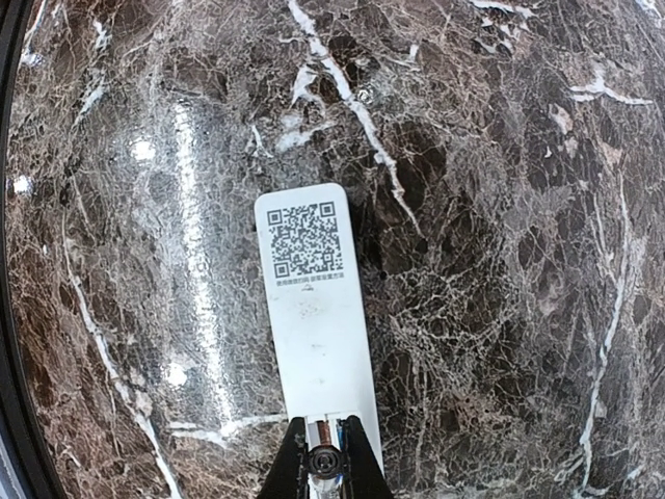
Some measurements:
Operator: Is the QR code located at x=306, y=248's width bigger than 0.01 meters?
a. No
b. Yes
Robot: b
